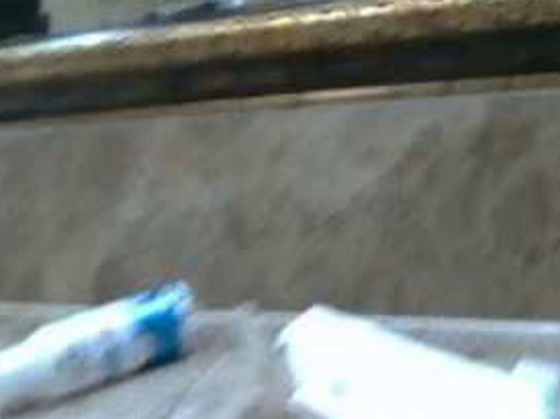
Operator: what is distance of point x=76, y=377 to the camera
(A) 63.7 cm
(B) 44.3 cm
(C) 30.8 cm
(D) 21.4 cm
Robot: (B) 44.3 cm
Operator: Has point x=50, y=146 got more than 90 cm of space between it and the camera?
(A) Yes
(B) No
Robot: (B) No
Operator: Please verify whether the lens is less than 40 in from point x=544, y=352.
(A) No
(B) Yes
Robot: (B) Yes
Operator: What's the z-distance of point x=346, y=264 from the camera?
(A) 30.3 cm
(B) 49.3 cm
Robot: (B) 49.3 cm
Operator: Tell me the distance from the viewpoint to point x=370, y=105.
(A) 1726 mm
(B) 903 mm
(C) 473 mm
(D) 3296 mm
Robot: (C) 473 mm
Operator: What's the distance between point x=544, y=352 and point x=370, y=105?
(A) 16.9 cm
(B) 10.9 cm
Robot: (A) 16.9 cm
